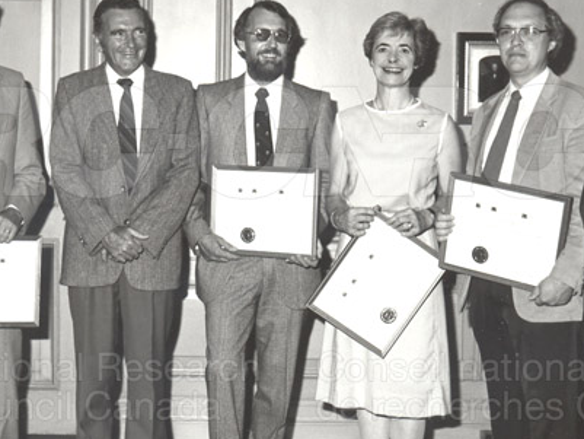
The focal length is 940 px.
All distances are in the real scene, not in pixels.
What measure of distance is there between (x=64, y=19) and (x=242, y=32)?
1.08 meters

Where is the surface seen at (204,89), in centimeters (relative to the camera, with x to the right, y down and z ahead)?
(-28, -41, 297)

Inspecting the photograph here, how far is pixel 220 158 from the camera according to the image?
2.93m

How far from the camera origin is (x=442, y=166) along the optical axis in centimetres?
288

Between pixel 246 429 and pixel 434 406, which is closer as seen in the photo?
pixel 434 406

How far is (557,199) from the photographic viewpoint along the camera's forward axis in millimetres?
2567

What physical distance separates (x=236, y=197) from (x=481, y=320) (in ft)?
2.79

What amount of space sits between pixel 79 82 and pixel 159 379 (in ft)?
3.19

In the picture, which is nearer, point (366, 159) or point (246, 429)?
point (366, 159)

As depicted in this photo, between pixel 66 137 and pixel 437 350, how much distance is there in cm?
133

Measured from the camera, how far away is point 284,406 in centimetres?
295

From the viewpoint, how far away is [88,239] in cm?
289

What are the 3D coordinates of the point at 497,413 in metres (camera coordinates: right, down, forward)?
(0.67, 0.64, 3.11)

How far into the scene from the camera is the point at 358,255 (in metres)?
2.83

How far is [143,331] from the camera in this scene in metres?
2.95

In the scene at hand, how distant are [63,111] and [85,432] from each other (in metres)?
1.02

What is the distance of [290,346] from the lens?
295 centimetres

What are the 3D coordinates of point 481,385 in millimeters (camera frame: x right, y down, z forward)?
(772, 681, 3884)

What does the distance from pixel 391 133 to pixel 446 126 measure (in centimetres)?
17

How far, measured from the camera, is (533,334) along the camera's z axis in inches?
105

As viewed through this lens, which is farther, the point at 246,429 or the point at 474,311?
the point at 246,429
